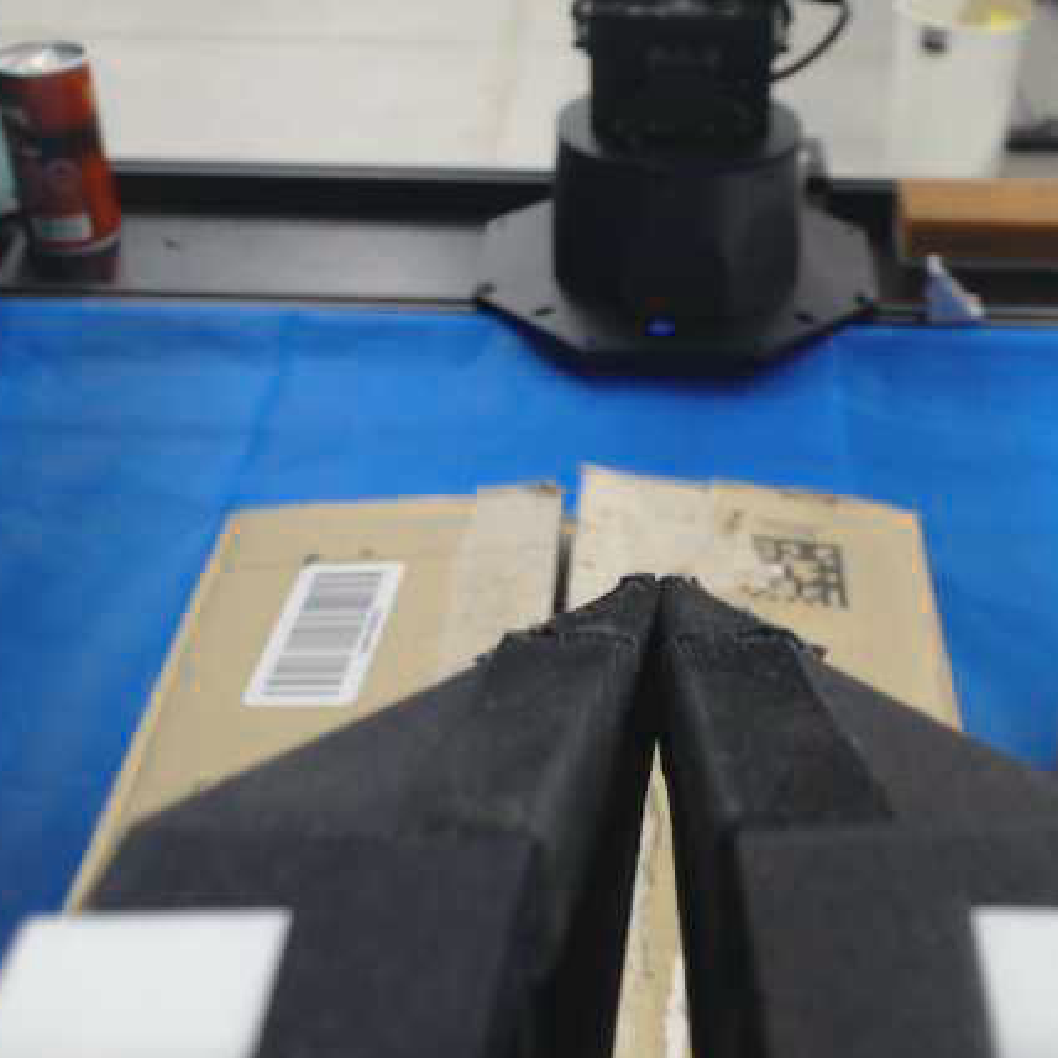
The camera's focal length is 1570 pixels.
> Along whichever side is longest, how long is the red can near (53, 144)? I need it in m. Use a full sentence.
Tip to tip, the red can near (53, 144) measures about 0.120m.
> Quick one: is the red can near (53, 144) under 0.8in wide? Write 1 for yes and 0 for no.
0
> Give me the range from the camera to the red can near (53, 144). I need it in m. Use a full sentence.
The red can near (53, 144) sits 0.893m from the camera.
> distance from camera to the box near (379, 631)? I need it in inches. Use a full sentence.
Seen from the camera, the box near (379, 631) lies at a depth of 16.0in.
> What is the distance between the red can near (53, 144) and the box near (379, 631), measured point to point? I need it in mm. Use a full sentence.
The red can near (53, 144) and the box near (379, 631) sit about 612mm from each other.
